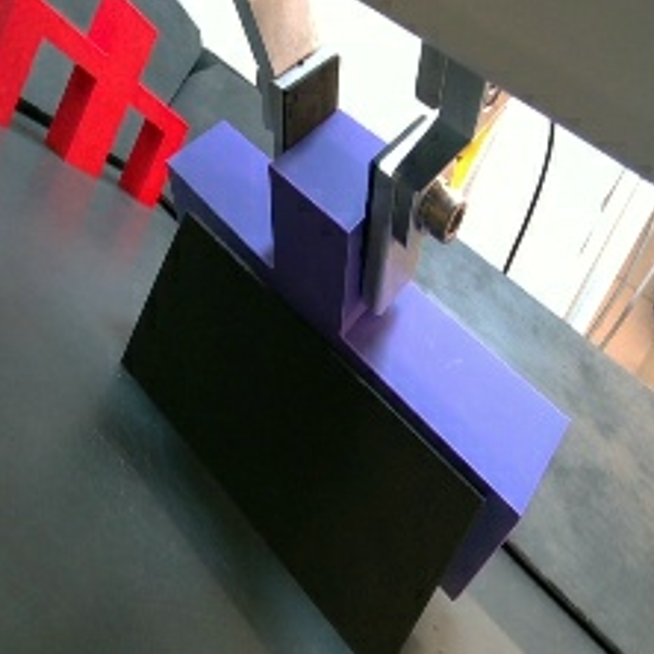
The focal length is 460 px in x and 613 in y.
Q: 8 cm — is the point at (260, 425) closer than that to the camera? Write 1 for yes and 0 for no.
A: 0
Q: In terms of distance from the camera, by what margin does the point at (228, 92) exceed the point at (213, 354) (cm)? Leave out the unit.
A: 41.7
Q: Can you tell how far the point at (110, 611) is from the camera (cm)? Leave out the unit.
A: 8.8
Q: What's the camera's distance to the point at (346, 128) (cm)? Leave out the unit.
A: 13.9
